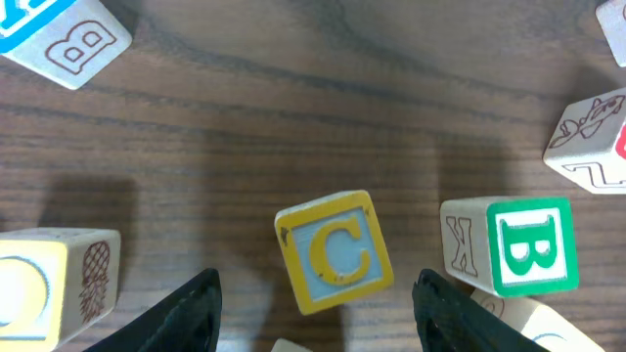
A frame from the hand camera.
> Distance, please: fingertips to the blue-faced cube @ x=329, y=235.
About 1.8 centimetres.
